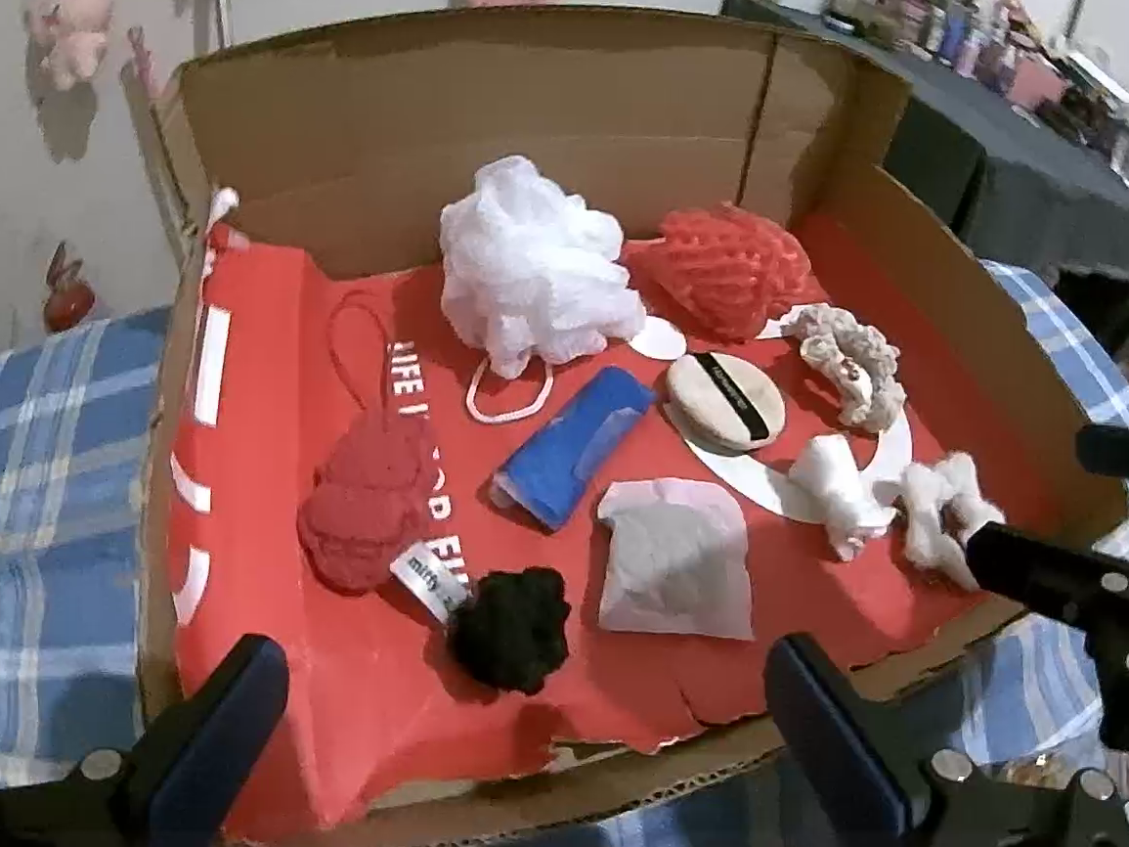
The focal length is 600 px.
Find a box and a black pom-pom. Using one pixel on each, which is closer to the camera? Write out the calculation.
Box: pixel (486, 112), depth ≈ 23.9 cm
Black pom-pom: pixel (510, 639), depth ≈ 15.9 cm
Compare the depths: 15.9 < 23.9
Closer to the camera: black pom-pom
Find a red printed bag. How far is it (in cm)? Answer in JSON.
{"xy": [249, 417], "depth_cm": 20.9}
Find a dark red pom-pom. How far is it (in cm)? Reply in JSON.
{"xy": [366, 509], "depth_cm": 18.8}
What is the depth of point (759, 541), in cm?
21.8
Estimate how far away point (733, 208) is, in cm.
26.1
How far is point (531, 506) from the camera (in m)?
0.210
